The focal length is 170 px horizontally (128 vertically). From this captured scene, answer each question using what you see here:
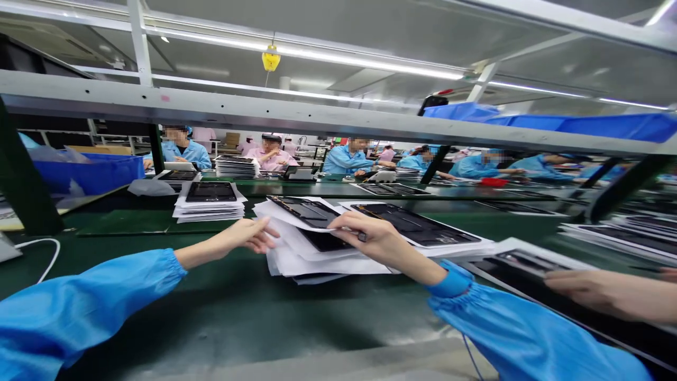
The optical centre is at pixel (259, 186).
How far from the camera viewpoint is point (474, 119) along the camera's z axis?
492 mm

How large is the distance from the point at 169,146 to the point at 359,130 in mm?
1761

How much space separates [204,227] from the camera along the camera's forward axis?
508 millimetres

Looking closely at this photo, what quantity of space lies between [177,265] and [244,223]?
0.123 metres

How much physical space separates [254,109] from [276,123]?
1183 mm

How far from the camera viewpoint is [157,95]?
0.335m

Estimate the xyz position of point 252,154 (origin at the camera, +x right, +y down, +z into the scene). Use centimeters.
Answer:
(-6.5, -37.5, 149.6)

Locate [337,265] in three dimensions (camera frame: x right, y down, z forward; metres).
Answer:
(0.139, 0.187, 0.299)

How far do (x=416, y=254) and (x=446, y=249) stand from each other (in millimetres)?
245

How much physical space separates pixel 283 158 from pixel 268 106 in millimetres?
1202

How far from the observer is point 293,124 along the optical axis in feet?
5.023

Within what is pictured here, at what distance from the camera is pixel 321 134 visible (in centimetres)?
109.0

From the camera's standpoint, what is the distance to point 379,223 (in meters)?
0.234

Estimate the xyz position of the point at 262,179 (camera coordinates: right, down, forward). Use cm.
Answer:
(1.8, -7.1, 124.5)

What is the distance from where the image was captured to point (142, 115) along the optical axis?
33.78 inches

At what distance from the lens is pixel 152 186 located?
2.102 ft

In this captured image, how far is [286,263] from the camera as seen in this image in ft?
0.954
